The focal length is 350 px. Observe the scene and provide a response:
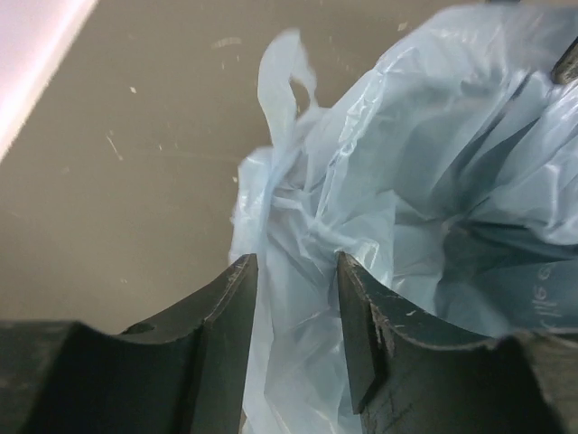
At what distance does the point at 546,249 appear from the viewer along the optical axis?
204 mm

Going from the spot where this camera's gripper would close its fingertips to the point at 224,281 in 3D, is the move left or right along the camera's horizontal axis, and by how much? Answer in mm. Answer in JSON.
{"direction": "left", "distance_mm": 23}

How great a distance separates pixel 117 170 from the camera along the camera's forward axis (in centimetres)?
44.6

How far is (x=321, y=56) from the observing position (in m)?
0.432

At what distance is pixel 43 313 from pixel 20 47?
343 mm

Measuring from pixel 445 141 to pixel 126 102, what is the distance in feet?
1.352

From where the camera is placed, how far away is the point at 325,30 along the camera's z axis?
0.435 meters

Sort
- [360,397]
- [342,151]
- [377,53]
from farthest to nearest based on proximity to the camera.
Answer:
1. [377,53]
2. [342,151]
3. [360,397]

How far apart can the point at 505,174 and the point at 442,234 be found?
0.248 ft

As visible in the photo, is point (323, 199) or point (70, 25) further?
point (70, 25)

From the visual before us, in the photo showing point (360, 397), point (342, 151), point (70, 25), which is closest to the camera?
point (360, 397)

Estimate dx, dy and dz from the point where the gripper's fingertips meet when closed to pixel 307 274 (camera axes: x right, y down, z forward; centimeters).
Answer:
(0.5, 0.7, 1.3)

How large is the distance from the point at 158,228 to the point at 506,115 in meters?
0.377

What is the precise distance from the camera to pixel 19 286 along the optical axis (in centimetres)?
44.2

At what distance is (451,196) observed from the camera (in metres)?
0.247

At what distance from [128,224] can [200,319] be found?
1.312ft

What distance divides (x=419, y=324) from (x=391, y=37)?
0.432m

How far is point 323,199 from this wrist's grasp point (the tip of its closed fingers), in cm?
3.0

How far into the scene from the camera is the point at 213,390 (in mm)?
74

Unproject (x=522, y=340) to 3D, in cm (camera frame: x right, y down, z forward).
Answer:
(2.1, 1.1, 3.3)

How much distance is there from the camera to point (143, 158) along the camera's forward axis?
1.456ft

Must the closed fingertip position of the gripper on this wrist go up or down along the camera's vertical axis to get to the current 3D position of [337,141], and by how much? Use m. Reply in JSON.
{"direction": "up", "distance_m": 0.052}

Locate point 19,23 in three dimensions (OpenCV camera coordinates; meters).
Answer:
(-0.345, -0.244, 0.440)

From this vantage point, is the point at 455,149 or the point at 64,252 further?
the point at 64,252

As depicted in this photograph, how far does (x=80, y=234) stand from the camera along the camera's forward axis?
0.441 m

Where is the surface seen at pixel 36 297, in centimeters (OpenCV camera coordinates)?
(-32.3, 10.0, 43.8)

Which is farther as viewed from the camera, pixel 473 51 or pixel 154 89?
pixel 154 89
